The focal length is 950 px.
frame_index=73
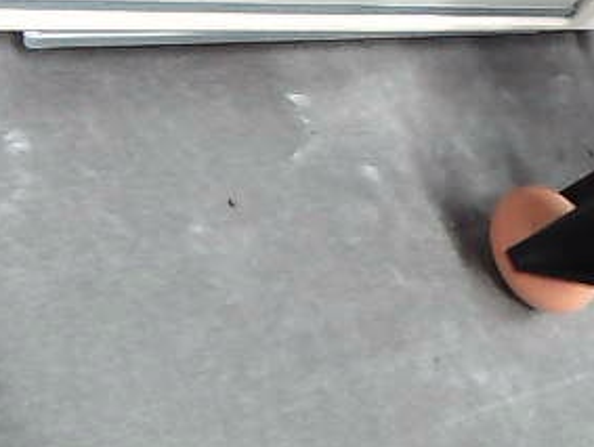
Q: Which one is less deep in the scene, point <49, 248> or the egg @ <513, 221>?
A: point <49, 248>
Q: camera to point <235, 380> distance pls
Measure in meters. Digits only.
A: 0.337
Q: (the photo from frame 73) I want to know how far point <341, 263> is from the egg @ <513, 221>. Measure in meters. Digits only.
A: 0.081
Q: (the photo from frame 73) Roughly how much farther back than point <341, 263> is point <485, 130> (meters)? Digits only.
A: 0.082
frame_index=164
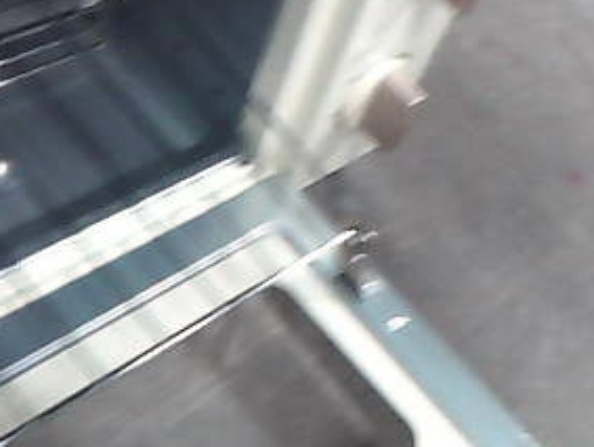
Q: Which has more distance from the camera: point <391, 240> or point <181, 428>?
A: point <391, 240>
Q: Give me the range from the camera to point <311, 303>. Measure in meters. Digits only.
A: 0.414
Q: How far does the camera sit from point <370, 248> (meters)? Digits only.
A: 0.441
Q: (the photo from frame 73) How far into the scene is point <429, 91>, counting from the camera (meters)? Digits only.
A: 0.465
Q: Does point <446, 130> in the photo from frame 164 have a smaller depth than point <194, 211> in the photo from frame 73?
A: no
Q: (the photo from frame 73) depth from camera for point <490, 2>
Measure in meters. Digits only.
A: 0.460
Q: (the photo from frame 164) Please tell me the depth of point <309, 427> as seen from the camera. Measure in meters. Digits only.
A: 0.380
